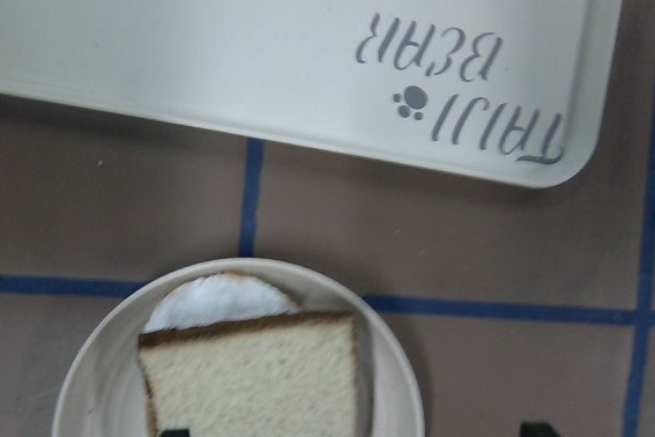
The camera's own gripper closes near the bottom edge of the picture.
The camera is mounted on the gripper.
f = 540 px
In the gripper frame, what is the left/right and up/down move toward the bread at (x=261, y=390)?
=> 4 centimetres to the left / 3 centimetres down.
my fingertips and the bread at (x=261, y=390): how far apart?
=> 12 centimetres.
